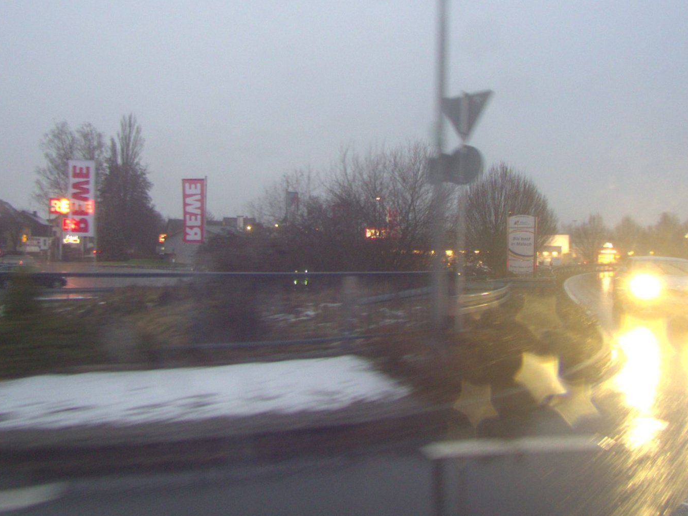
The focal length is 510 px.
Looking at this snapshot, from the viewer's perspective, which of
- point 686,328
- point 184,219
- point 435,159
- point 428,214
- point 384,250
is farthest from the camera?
point 184,219

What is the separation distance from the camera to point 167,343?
13.7 metres

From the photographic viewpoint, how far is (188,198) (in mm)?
31372

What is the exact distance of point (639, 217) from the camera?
7432 centimetres

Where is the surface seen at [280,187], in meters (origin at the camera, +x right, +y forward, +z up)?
(-2.69, 21.04, 2.84)

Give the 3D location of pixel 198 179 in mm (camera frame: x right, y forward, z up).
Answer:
(-9325, 31524, 4841)

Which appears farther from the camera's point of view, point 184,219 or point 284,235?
point 184,219

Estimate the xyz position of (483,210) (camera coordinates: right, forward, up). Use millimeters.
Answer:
(8788, 33589, 2926)

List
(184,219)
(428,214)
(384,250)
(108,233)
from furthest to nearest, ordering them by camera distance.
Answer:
1. (108,233)
2. (184,219)
3. (428,214)
4. (384,250)

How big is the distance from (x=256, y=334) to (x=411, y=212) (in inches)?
586

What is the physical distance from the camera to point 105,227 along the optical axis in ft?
228

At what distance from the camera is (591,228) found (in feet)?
214

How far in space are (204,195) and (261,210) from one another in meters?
11.9

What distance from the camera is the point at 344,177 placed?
21263 mm

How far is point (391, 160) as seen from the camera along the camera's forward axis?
20.7 metres

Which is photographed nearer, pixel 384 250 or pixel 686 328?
pixel 686 328

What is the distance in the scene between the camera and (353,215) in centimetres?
2158

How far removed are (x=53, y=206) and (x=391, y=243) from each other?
4056 cm

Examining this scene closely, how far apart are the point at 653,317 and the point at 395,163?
9721 mm

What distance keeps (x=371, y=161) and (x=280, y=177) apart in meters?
4.11

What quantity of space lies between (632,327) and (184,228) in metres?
25.8

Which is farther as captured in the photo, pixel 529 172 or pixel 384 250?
pixel 529 172

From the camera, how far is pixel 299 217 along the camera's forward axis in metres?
19.8
